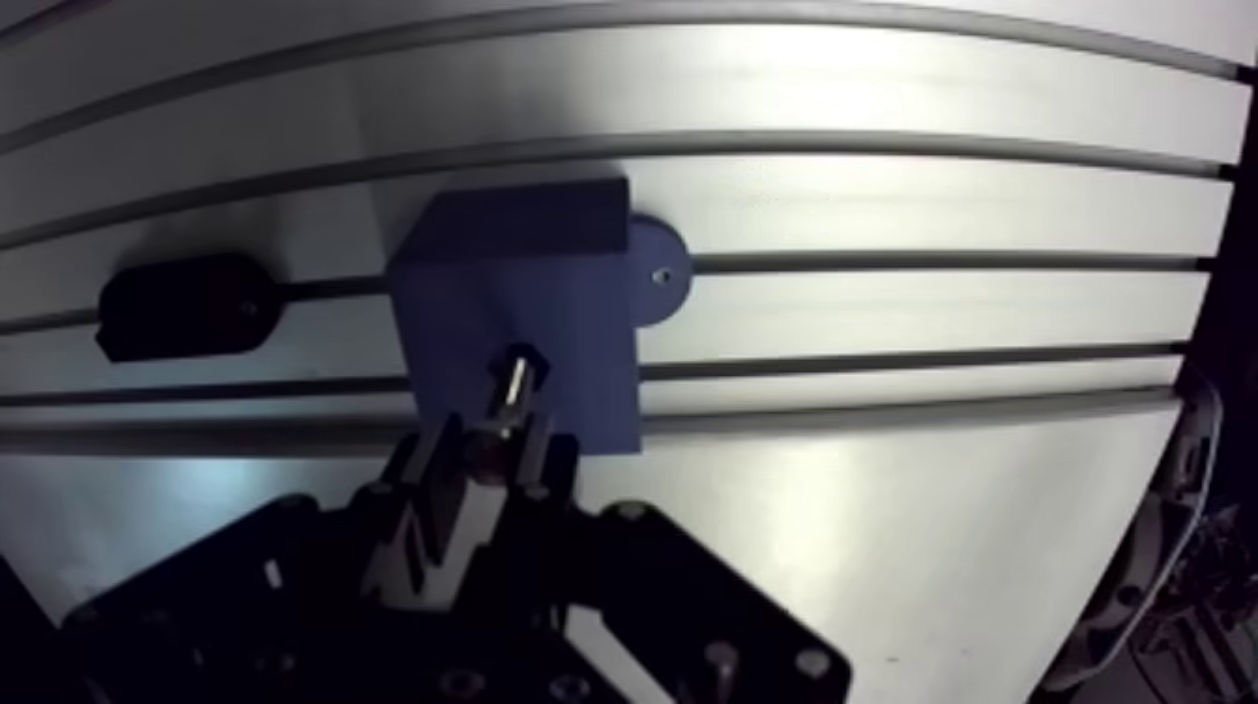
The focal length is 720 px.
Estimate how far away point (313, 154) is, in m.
0.26
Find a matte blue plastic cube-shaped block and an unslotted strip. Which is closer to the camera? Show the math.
Matte blue plastic cube-shaped block: pixel (508, 266), depth: about 20.8 cm
Unslotted strip: pixel (848, 85), depth: about 24.0 cm
Compare the depths: 20.8 < 24.0
Closer: matte blue plastic cube-shaped block
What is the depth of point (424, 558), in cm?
14.3
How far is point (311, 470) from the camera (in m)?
0.33
